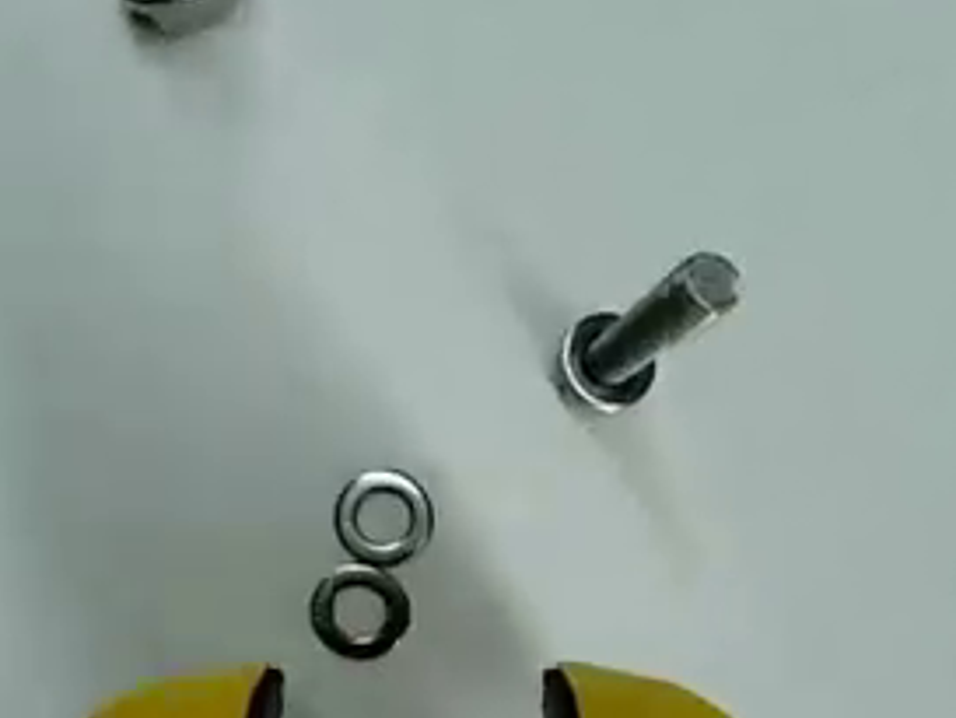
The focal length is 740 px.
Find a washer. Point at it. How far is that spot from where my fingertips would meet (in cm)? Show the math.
Where the fingertips would meet: pixel (434, 650), depth ≈ 12.8 cm
Washer: pixel (397, 485), depth ≈ 14.5 cm
Forward = object depth - fingertip depth = 14.5 - 12.8 = 1.7 cm
Right of the fingertips ≈ -0.6 cm
Down from the fingertips ≈ -2.8 cm
Total distance = √(forward² + right² + down²) = √(1.7² + (-0.6)² + (-2.8)²) = 3.3 cm
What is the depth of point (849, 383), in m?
0.150
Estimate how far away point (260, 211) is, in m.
0.160
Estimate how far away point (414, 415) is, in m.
0.149
